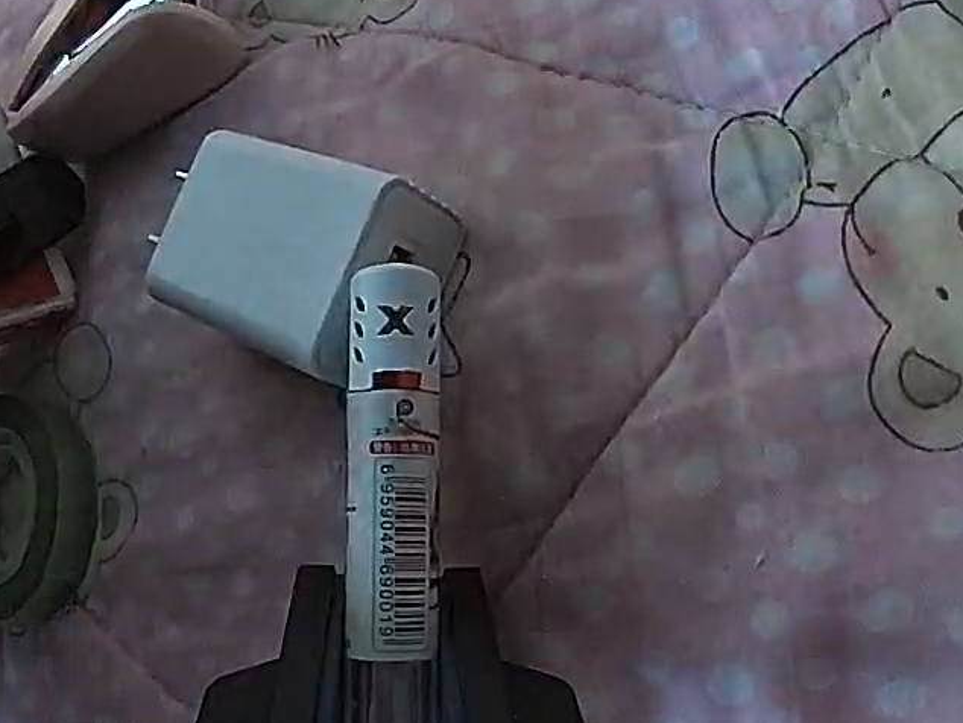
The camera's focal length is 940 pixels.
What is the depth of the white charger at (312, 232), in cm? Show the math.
Actual size ~ 2.9 cm
Edges: (258, 348), (346, 161)
Size in pixels = sqrt((346 - 258)**2 + (348 - 161)**2) = 207 px
Distance = focal length * actual size / size in pixels = 940 * 2.9 / 207 = 13.2 cm
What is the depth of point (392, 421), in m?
0.107
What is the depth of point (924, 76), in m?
0.102
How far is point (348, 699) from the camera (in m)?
0.103
